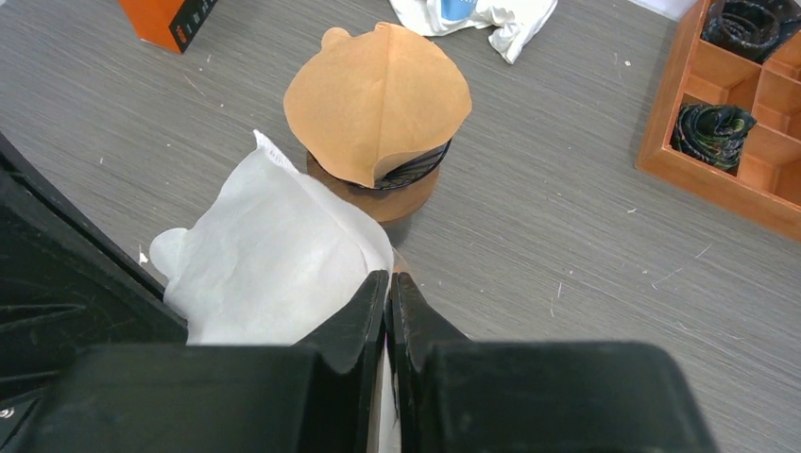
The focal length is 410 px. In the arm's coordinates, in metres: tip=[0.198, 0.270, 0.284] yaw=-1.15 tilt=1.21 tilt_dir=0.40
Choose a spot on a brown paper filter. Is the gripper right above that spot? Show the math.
Brown paper filter: at (376, 99)
Spot straight below the gripper: (373, 339)
Offset right in the picture ≈ -0.004 m
Offset up in the picture ≈ 0.115 m
Picture right, in the arm's axes = (cos(yaw), sin(yaw)) = (cos(-1.15), sin(-1.15)) = (0.408, -0.913)
Picture up, in the arm's axes = (-sin(yaw), cos(yaw)) = (0.913, 0.408)
Move = offset right × picture right + offset up × picture up = -0.004 × (0.408, -0.913) + 0.115 × (0.913, 0.408) = (0.103, 0.051) m
Target = tip + move = (0.198, 0.270) + (0.103, 0.051) = (0.301, 0.321) m
Distance to move = √(0.103² + 0.051²) = 0.115 m
Lined up (within 0.02 m)? 0.115 ≥ 0.02, so no
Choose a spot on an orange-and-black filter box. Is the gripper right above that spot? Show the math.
Orange-and-black filter box: at (168, 21)
Spot straight below the gripper: (373, 339)
Offset right in the picture ≈ -0.226 m
Offset up in the picture ≈ 0.325 m
Picture right, in the arm's axes = (cos(yaw), sin(yaw)) = (cos(-1.15), sin(-1.15)) = (0.408, -0.913)
Picture up, in the arm's axes = (-sin(yaw), cos(yaw)) = (0.913, 0.408)
Move = offset right × picture right + offset up × picture up = -0.226 × (0.408, -0.913) + 0.325 × (0.913, 0.408) = (0.205, 0.339) m
Target = tip + move = (0.198, 0.270) + (0.205, 0.339) = (0.403, 0.609) m
Distance to move = √(0.205² + 0.339²) = 0.396 m
Lined up (within 0.02 m)? 0.396 ≥ 0.02, so no
